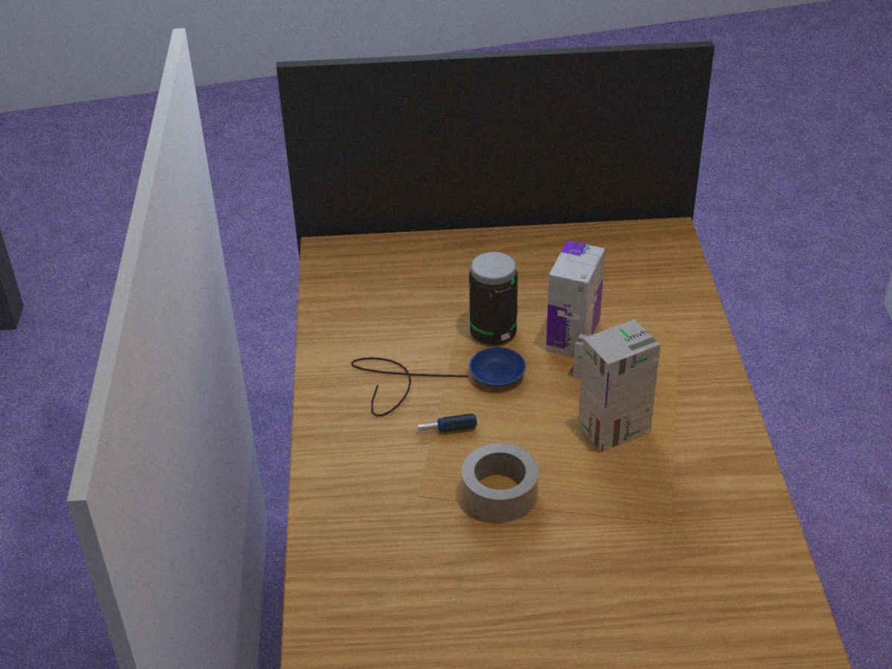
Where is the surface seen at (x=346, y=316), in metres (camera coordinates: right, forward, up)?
(-0.175, 2.238, 0.032)

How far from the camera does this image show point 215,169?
160.03 inches

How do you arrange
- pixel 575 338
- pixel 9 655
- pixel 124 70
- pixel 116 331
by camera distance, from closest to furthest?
pixel 116 331, pixel 575 338, pixel 9 655, pixel 124 70

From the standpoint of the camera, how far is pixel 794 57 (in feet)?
14.878

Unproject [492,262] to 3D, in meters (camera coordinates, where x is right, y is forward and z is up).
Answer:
(0.077, 2.108, 0.119)

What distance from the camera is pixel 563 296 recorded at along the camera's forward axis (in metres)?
2.066

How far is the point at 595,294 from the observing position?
211.1cm

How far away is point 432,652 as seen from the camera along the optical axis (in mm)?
1698

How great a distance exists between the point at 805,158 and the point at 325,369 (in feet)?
7.887

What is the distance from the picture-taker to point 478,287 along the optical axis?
82.42 inches

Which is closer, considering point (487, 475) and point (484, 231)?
point (487, 475)

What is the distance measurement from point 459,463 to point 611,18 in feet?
10.200

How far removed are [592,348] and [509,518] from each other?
27.7 centimetres

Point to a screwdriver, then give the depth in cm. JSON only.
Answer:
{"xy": [452, 423], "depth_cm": 199.7}

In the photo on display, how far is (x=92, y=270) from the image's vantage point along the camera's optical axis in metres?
3.672

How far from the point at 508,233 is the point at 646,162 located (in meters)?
0.288

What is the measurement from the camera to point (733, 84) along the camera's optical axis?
4401mm

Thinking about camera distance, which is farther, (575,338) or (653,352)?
(575,338)
